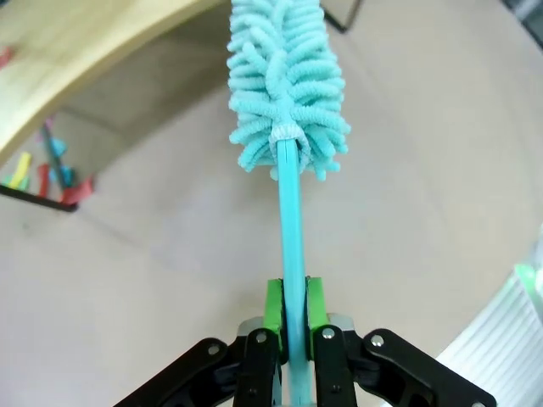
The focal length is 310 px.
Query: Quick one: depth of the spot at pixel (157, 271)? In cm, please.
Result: Approximately 30.5 cm
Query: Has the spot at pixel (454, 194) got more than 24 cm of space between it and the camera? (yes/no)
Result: Yes
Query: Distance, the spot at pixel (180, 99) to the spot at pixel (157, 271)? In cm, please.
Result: Approximately 19.6 cm
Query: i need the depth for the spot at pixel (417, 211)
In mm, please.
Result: Approximately 328 mm
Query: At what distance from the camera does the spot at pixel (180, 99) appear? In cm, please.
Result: Approximately 33.3 cm
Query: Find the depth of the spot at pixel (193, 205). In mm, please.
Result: Approximately 317 mm
